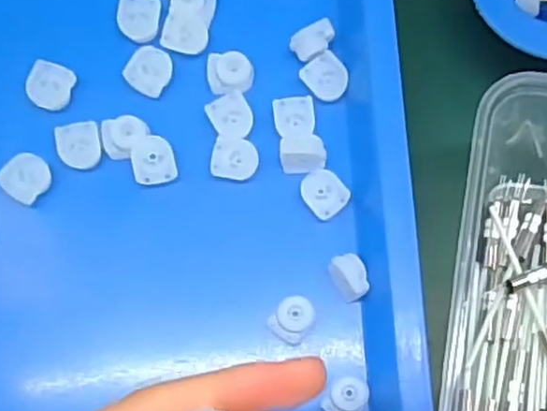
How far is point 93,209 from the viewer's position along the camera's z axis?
29.8cm

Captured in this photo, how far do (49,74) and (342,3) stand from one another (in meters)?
0.13

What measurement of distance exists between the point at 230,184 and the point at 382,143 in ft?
0.22

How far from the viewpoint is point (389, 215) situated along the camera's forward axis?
261 mm

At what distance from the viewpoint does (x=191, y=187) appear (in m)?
0.30

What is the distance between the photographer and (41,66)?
1.015ft

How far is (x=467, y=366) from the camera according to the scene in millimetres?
255

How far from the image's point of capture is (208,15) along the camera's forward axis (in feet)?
1.03

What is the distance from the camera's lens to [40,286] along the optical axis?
0.29 m

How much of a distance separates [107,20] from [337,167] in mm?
114

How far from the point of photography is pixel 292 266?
286 mm

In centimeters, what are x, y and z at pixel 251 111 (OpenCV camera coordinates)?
(-0.8, -3.7, 29.8)

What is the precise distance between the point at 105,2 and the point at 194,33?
0.133 feet

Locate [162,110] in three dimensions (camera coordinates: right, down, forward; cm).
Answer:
(-4.5, -3.8, 30.4)

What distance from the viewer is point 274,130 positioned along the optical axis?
295 mm

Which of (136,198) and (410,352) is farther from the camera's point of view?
(136,198)

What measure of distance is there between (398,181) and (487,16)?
0.251 ft

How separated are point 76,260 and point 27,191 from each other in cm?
3.3

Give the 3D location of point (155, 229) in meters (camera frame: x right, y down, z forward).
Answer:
(-0.048, 0.011, 0.296)

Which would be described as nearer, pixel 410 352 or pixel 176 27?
pixel 410 352
